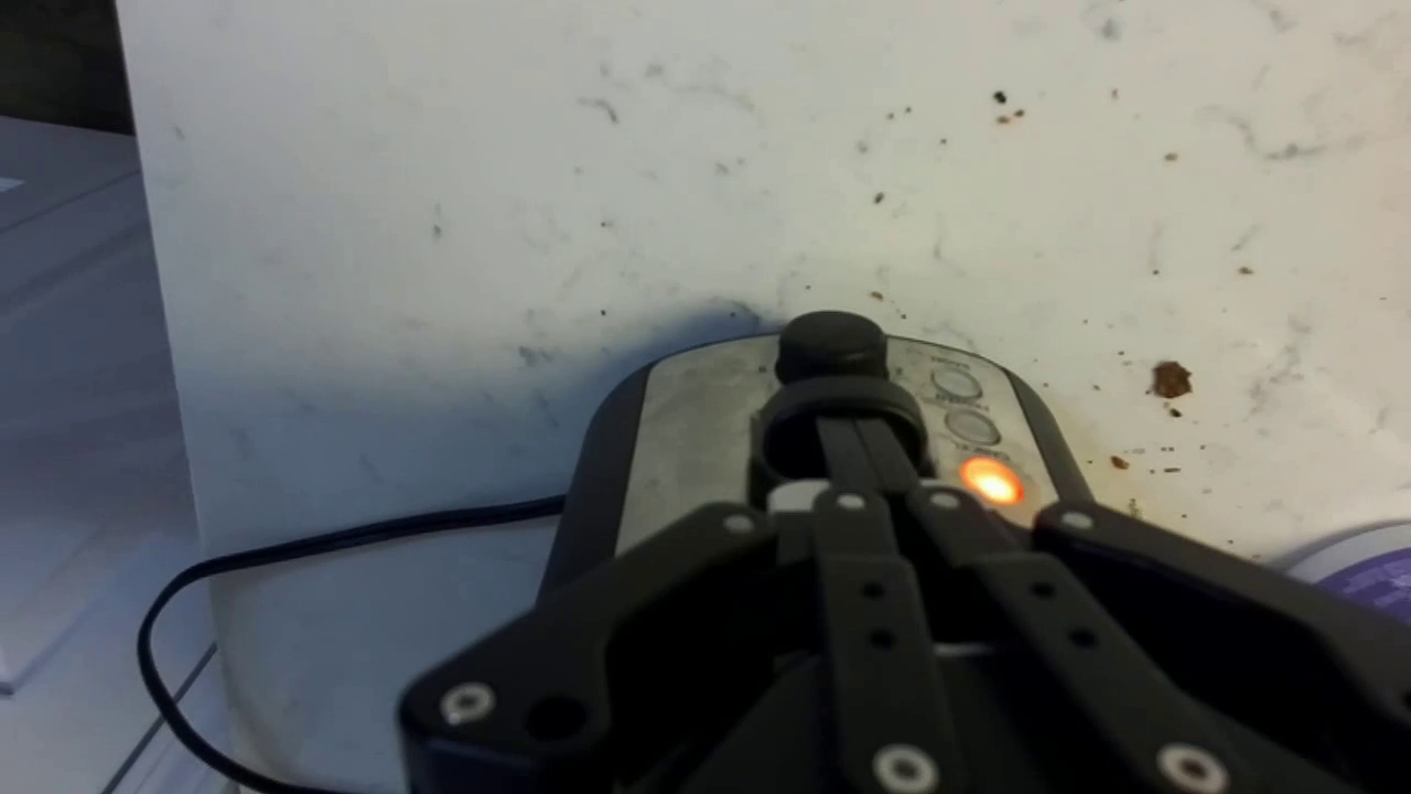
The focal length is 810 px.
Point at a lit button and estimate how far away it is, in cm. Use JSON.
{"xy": [992, 480], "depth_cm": 18.7}
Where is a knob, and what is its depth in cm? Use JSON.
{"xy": [831, 347], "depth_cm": 20.5}
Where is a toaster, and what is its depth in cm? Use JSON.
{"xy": [696, 432], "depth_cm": 20.2}
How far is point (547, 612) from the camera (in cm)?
10.1
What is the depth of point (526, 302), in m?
0.258
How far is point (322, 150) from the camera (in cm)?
23.7
